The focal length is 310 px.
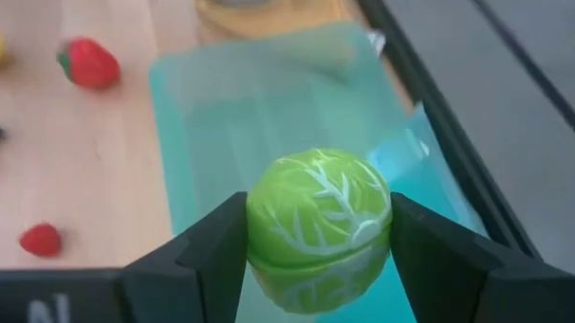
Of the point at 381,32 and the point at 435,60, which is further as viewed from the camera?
the point at 435,60

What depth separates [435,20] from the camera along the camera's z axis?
1467 millimetres

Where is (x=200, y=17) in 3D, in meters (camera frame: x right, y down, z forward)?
(-0.100, -0.166, 0.350)

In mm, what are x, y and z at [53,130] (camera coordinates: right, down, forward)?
(-222, -30, 285)

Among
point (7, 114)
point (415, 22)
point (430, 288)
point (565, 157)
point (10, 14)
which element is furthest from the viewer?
point (415, 22)

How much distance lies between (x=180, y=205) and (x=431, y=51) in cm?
143.6

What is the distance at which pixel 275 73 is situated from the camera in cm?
30.9

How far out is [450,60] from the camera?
1.37 m

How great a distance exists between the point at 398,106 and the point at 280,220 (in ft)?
0.76

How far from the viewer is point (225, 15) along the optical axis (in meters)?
0.33

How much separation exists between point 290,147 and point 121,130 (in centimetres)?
16.3

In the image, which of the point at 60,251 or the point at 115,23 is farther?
the point at 115,23

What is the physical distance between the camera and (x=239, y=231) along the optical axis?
8.8 centimetres

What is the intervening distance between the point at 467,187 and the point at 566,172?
131.3 centimetres

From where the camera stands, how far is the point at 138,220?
0.852 feet

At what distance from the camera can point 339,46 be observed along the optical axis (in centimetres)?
29.3

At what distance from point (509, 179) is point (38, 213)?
1384mm

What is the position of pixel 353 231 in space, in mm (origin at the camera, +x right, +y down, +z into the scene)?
(18, 19, 85)

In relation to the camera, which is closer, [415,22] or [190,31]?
[190,31]

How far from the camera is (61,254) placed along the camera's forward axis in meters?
0.24

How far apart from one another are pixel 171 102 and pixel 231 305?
0.754 ft

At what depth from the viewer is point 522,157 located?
1.21m

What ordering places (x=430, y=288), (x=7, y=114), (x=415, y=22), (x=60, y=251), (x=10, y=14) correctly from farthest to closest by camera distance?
(x=415, y=22) → (x=10, y=14) → (x=7, y=114) → (x=60, y=251) → (x=430, y=288)
